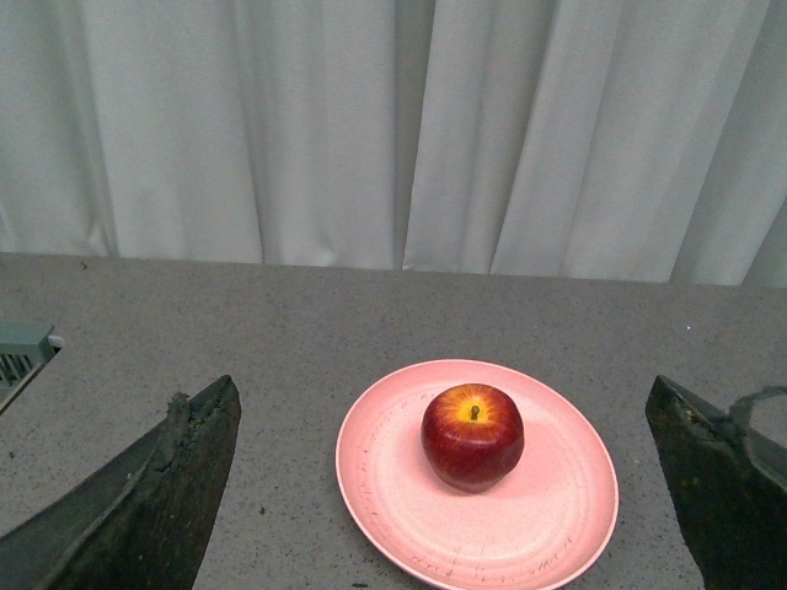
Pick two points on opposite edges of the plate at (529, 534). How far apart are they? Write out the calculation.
Real span ≈ 22.3 cm
Opposite edges: (337, 474), (615, 474)
Span in the image = 615 - 337 = 278 px
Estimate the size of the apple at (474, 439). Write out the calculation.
Real span ≈ 7.9 cm
Opposite edges: (449, 388), (496, 482)
Span in the image = sqrt((496 - 449)^2 + (482 - 388)^2) = 105 px
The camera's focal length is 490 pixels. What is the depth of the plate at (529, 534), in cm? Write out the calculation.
Depth = focal length * real span / span in the image = 490 * 22.3 / 278 = 39.3 cm
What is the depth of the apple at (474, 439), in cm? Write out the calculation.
Depth = focal length * real span / span in the image = 490 * 7.9 / 105 = 36.9 cm
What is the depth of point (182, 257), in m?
0.709
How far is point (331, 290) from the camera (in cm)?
65.6
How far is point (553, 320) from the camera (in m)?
0.621
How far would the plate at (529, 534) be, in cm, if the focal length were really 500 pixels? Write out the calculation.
Depth = focal length * real span / span in the image = 500 * 22.3 / 278 = 40.1 cm
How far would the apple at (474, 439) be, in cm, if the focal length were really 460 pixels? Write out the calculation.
Depth = focal length * real span / span in the image = 460 * 7.9 / 105 = 34.6 cm
